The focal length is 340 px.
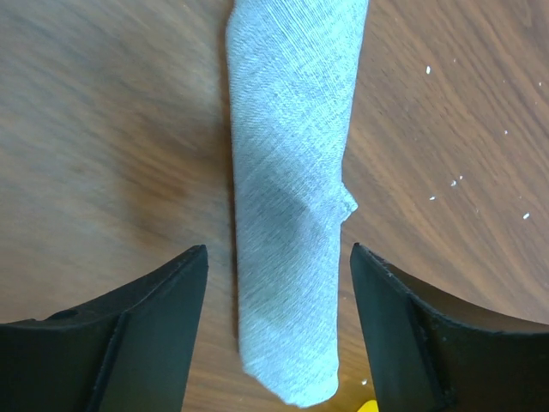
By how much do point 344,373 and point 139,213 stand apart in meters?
0.21

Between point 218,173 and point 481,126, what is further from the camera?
point 481,126

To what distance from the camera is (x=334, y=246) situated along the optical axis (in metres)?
0.18

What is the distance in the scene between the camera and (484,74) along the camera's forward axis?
0.698 feet

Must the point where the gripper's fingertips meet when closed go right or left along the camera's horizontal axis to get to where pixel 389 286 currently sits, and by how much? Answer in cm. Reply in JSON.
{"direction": "right", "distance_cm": 3.3}

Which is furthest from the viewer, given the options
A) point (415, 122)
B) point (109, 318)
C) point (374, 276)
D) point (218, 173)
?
point (415, 122)

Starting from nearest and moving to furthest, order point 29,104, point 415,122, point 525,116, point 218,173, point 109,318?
point 109,318 → point 29,104 → point 218,173 → point 415,122 → point 525,116

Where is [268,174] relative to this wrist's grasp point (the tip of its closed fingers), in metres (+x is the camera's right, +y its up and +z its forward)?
(-0.005, 0.035, 0.007)

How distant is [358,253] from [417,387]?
0.205 feet

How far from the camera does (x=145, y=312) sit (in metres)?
0.08

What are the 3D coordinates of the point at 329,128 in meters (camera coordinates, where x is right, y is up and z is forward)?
(0.022, 0.038, 0.154)

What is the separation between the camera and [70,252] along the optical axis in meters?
0.17

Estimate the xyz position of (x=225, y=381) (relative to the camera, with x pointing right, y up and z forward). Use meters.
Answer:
(-0.039, -0.117, 0.231)

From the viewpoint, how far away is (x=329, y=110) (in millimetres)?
151

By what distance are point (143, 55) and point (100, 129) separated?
0.04 meters

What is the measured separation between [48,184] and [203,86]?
0.277 feet

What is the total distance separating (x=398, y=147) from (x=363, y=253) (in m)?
0.11

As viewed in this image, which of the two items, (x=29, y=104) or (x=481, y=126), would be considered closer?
(x=29, y=104)

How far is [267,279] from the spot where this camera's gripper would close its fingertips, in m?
0.03

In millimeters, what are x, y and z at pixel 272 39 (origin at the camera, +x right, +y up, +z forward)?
(-4, 69, 134)

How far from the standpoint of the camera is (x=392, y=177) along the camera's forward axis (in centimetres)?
21.7

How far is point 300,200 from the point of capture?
161mm

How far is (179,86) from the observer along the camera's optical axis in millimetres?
156

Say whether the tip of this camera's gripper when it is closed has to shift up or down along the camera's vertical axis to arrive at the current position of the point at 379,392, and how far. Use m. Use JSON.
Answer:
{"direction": "down", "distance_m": 0.040}

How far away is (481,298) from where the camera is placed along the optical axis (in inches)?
11.77

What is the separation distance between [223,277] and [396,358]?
0.421ft
